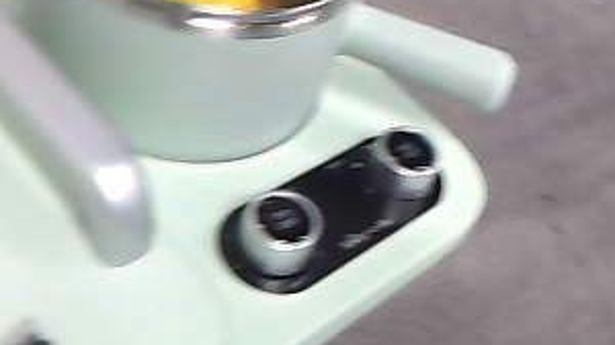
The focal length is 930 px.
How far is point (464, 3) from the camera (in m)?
0.688
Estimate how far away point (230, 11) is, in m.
0.368
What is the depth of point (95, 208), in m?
0.330
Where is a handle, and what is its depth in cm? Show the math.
Position in the image: (443, 62)
Opposite edges: (420, 83), (439, 28)
Span in pixels = √((439 − 420)² + (83 − 28)²) = 58 px
Real span ≈ 2.8 cm
Depth = focal length × real span / span in pixels = 930 × 2.8 / 58 = 44.9 cm
